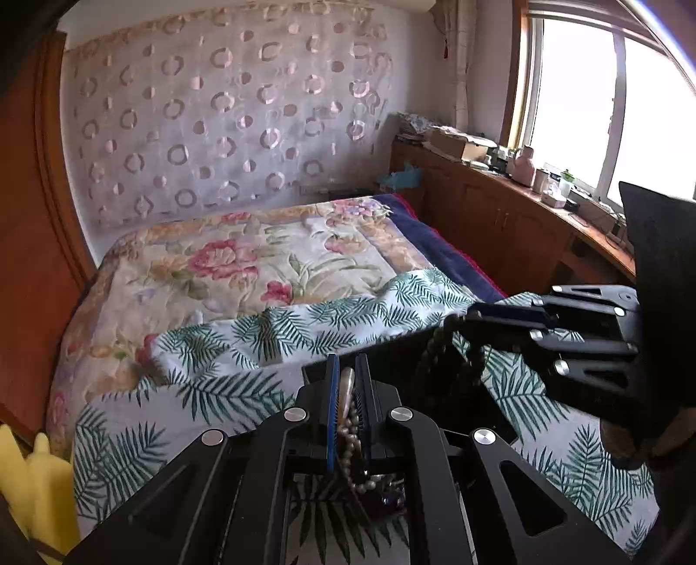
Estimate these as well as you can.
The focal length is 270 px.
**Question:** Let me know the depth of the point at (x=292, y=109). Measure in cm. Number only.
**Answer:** 142.9

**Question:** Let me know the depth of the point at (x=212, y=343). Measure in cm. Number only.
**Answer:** 53.5

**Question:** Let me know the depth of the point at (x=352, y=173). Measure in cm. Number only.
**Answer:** 188.6

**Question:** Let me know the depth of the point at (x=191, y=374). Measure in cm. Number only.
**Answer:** 48.3

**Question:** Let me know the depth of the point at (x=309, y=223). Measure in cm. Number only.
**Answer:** 109.3

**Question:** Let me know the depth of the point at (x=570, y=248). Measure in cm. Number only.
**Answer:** 88.5

